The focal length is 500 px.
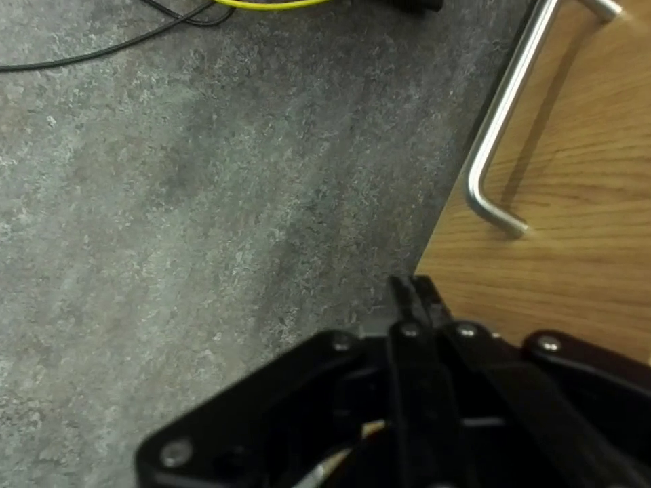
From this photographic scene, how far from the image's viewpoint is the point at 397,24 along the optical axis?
980mm

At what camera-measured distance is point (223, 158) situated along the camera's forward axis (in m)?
0.91

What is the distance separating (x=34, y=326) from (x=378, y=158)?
68.7 cm

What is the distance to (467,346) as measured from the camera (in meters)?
0.12

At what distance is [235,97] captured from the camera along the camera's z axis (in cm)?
91.1

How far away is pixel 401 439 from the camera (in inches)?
3.24

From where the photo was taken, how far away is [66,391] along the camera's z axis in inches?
33.03

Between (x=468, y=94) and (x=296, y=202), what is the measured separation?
0.42 metres

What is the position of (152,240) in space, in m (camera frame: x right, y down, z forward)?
(-0.307, -0.005, 0.877)

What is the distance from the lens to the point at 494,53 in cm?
103.2

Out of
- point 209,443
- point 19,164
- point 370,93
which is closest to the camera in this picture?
point 209,443

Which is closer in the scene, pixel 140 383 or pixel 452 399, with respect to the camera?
pixel 452 399

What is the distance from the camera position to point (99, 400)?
853 millimetres

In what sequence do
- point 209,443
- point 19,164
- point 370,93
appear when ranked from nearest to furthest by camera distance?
point 209,443 < point 19,164 < point 370,93

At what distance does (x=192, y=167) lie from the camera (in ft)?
2.93

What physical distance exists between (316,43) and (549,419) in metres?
0.95

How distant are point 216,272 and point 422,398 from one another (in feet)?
2.76

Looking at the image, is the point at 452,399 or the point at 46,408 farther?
the point at 46,408

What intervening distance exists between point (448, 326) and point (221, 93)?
0.86 metres

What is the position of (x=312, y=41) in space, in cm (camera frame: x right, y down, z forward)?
(-2.4, -38.5, 94.3)

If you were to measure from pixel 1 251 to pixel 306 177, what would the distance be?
0.54 metres

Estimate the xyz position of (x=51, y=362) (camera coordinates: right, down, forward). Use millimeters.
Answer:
(-464, 201, 833)

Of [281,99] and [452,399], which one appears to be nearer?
[452,399]
